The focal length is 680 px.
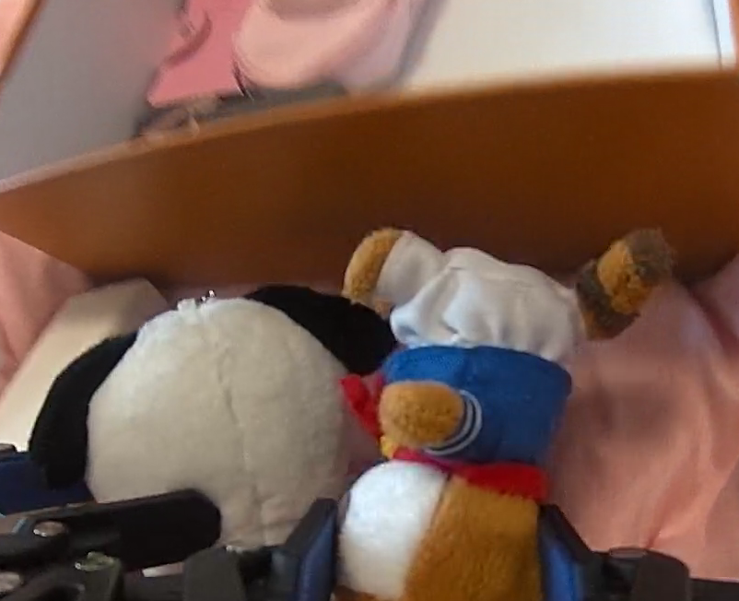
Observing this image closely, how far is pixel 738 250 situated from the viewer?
0.193 meters

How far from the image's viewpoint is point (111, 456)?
17.0 centimetres

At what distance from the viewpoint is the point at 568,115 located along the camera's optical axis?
14.6cm

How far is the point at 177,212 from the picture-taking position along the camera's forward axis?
0.234 m

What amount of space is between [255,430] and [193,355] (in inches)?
0.98

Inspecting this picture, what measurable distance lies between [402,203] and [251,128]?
0.053 metres

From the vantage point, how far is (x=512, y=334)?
0.133 m

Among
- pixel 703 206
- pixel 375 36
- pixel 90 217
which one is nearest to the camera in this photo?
pixel 703 206

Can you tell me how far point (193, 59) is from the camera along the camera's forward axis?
14.09 inches

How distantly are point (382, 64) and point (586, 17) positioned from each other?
9.2 cm

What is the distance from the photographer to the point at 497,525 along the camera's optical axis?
0.111 meters

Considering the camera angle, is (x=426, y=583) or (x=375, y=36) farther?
(x=375, y=36)

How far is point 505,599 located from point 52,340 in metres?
0.266

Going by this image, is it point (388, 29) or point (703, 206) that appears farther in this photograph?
point (388, 29)

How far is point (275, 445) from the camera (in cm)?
16.9

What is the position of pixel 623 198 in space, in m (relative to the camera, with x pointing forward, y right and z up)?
(0.177, 0.068, 0.028)

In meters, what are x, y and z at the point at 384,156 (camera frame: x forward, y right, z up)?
(0.177, 0.004, 0.037)

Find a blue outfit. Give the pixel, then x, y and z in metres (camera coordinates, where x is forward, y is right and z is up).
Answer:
(458, 465), at (0.121, 0.016, -0.030)
